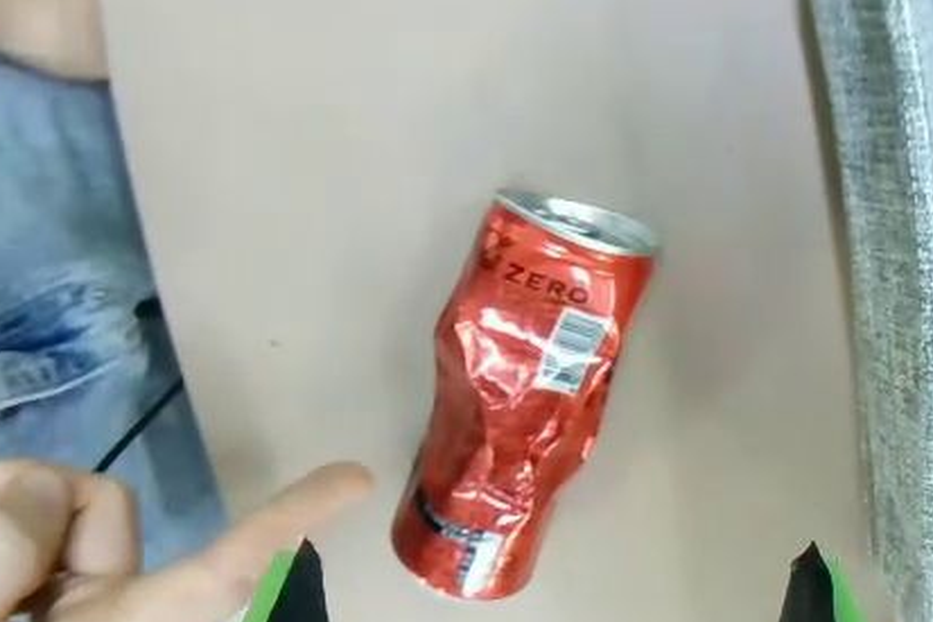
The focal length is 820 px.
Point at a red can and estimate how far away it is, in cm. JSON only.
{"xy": [534, 322], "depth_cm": 22.2}
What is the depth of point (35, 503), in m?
0.195
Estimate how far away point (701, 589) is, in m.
0.290
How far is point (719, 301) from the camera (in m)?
0.256
